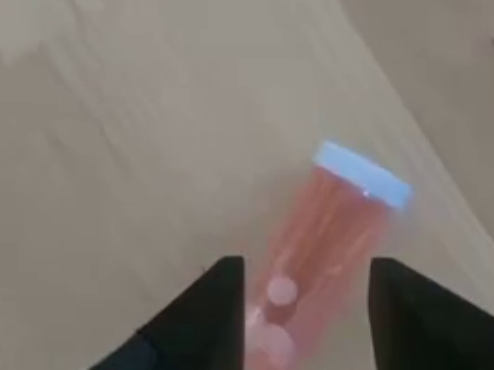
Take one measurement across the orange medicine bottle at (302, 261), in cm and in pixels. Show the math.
Physical size ≈ 2.5 cm
Edge pixels: (272, 241), (345, 290)
Apparent size = √((345 − 272)² + (290 − 241)²) = 88 px
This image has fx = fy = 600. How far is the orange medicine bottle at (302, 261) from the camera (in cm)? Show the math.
Depth = focal length × physical size / apparent size = 600 × 2.5 / 88 = 17.0 cm
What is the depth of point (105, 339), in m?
0.171
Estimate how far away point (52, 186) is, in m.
0.175
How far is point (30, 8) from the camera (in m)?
0.180
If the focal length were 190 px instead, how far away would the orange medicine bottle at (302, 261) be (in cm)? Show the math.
Depth = focal length × physical size / apparent size = 190 × 2.5 / 88 = 5.4 cm
